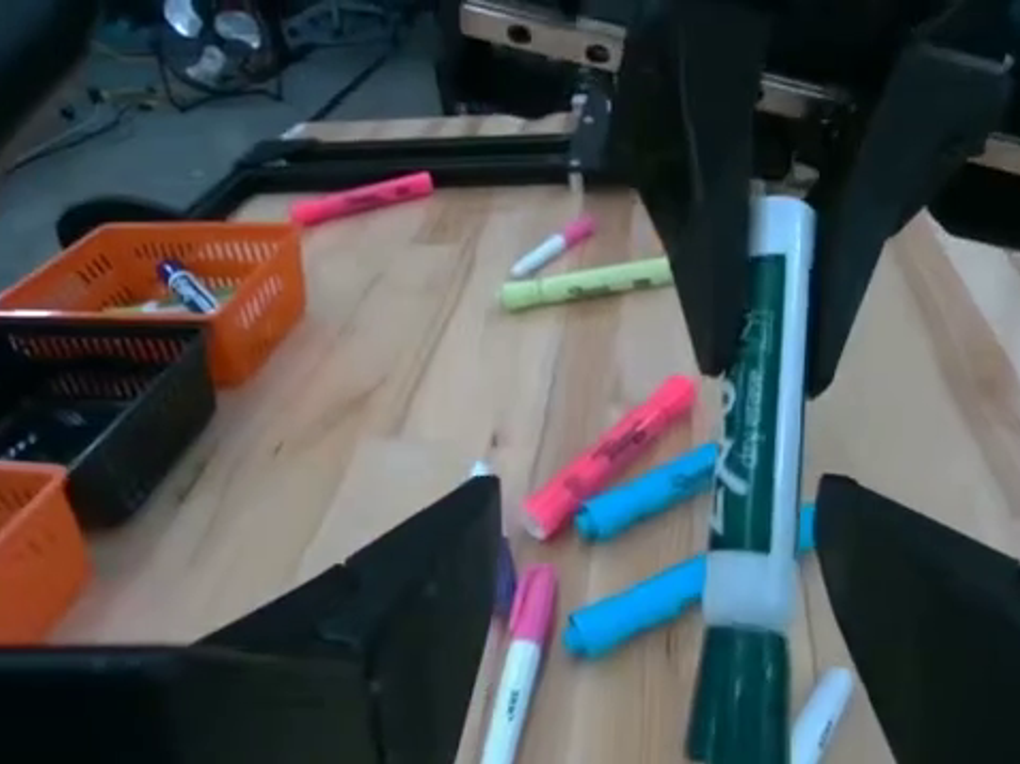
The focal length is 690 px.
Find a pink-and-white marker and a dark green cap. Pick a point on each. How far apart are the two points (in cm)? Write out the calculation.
Pink-and-white marker: at (579, 231), depth ~ 52.4 cm
Dark green cap: at (739, 707), depth ~ 11.4 cm
Difference in the image plane ~ 17.7 cm
Depth difference = 52.4 - 11.4 = 41.0 cm
Total distance = sqrt(difference in the image plane**2 + depth difference**2) = sqrt(17.7**2 + 41.0**2) = 44.7 cm
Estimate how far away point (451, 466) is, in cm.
35.2
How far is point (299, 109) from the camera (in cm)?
355.9
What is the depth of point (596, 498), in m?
0.309
